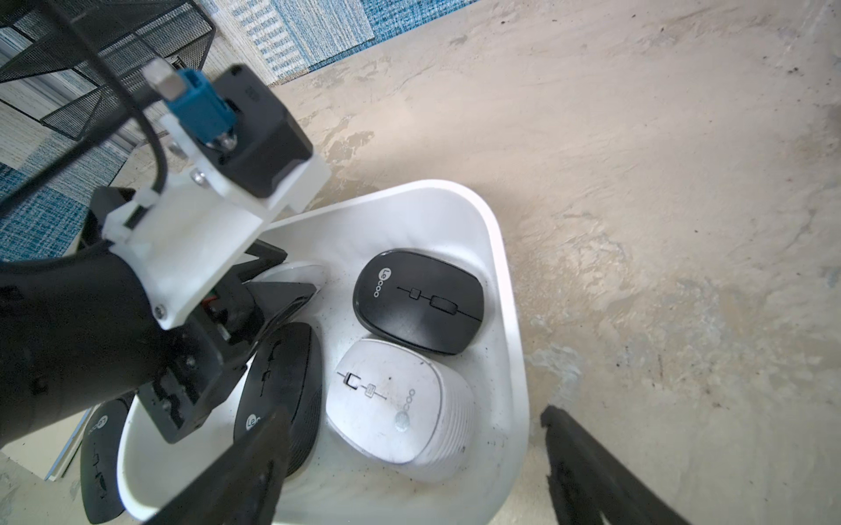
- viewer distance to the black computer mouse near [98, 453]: 242 mm
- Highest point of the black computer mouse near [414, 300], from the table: 31 mm
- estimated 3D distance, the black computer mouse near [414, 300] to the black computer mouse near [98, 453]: 291 mm
